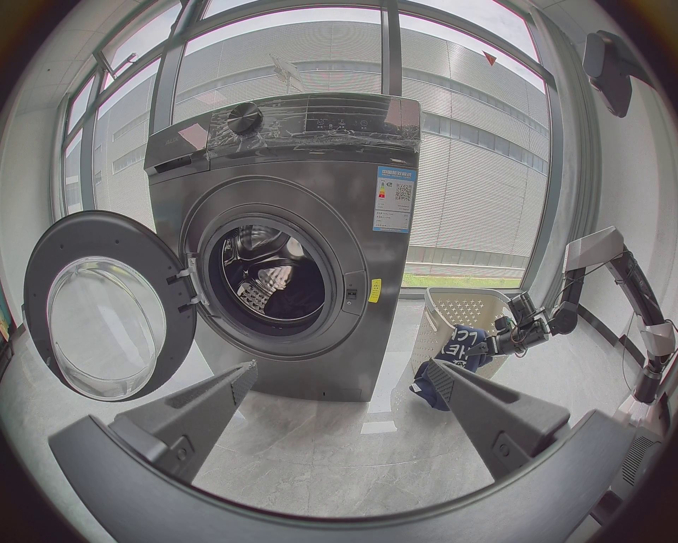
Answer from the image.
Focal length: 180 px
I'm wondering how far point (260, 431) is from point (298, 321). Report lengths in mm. Straight line: 403 mm.
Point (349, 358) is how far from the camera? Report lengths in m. Approximately 0.451 m.
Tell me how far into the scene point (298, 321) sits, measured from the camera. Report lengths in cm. I'd estimate 48.6 cm.
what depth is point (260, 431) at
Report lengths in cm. Estimated at 44.0 cm.
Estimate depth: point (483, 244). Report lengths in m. Maybe 1.112 m.
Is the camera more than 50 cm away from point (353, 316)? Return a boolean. false
